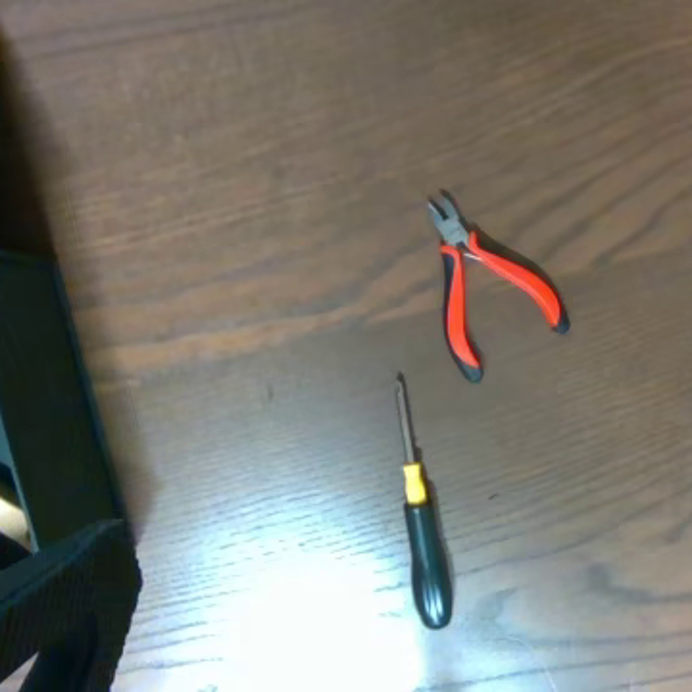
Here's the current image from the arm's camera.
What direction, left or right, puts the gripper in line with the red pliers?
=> Right.
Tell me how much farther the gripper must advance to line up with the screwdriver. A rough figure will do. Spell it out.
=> Twenty-one centimetres.
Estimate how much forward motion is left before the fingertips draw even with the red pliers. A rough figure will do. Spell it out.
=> Twenty-nine centimetres.
